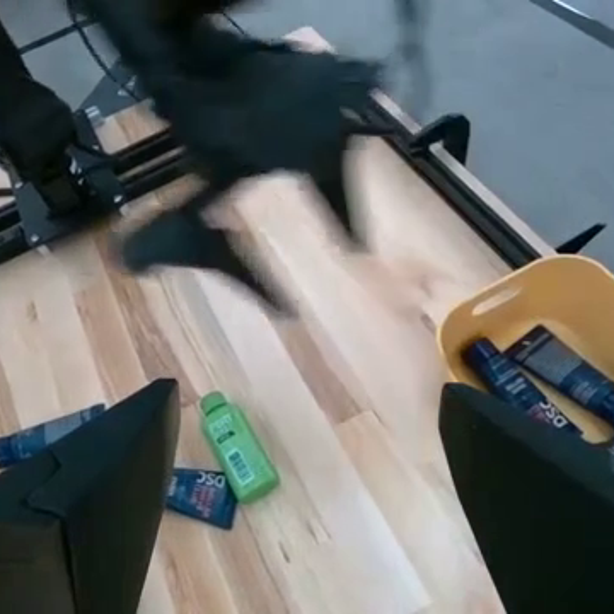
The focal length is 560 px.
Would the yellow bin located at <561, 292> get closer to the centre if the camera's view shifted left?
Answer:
no
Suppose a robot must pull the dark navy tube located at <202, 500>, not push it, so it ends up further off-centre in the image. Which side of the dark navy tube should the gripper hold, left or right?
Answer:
left
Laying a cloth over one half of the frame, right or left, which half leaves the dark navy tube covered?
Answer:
left
